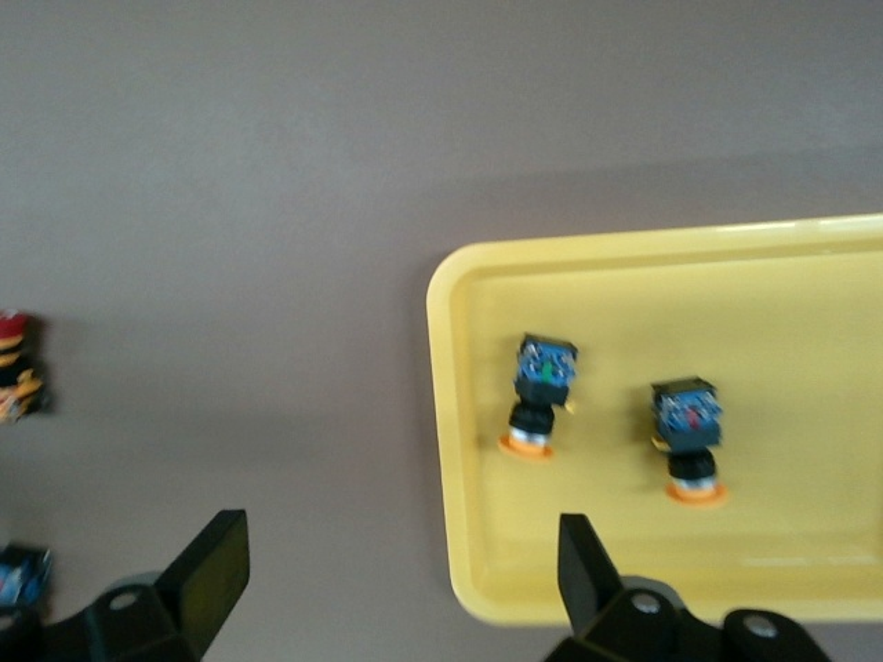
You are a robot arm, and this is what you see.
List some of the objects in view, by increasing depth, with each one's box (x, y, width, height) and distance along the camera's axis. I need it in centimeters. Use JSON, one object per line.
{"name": "blue black toy figure", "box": [651, 377, 76, 128], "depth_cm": 33.2}
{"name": "blue black toy figure", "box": [499, 334, 79, 125], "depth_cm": 33.6}
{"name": "yellow plastic tray", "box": [428, 215, 455, 408], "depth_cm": 34.5}
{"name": "red yellow toy figure", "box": [0, 309, 46, 114], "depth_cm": 37.7}

